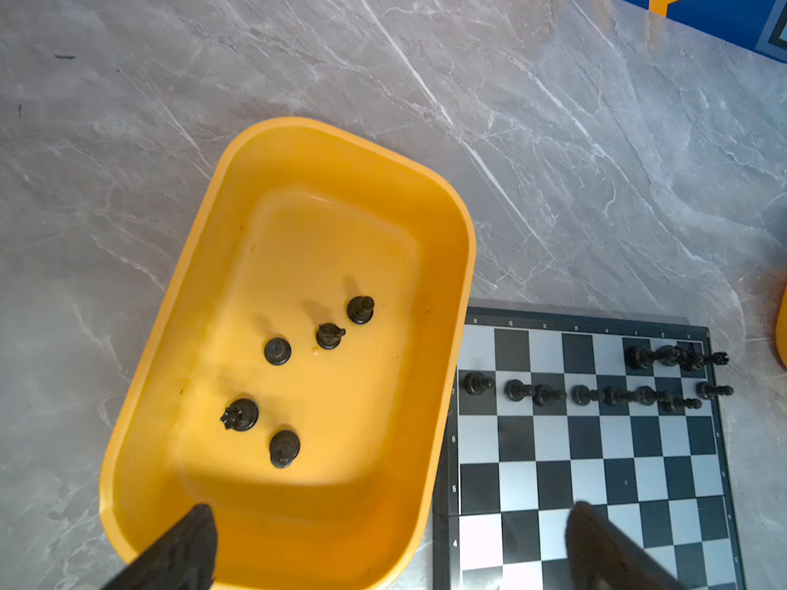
The yellow tray at 325,221 lies roughly 228 mm from the fingertips.
The straight-line distance between the gripper tips and the board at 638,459 is 300 mm.
